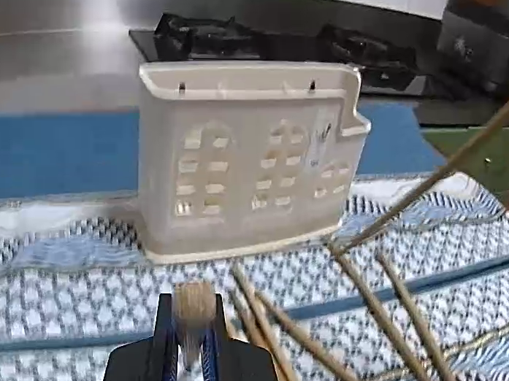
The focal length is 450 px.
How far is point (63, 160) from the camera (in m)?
0.467
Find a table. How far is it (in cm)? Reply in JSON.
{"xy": [12, 306], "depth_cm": 30.0}
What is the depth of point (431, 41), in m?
1.354
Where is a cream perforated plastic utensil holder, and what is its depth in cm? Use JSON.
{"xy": [250, 171], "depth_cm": 33.4}
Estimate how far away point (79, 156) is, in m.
0.479
